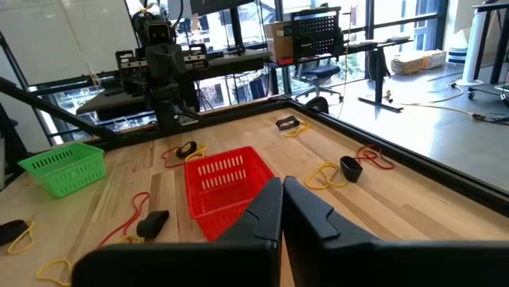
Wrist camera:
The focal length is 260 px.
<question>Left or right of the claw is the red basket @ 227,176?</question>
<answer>Left.</answer>
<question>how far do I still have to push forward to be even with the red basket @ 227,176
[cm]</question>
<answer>29.2 cm.</answer>
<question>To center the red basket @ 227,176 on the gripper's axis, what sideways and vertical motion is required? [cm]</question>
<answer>6.7 cm left, 14.6 cm down.</answer>
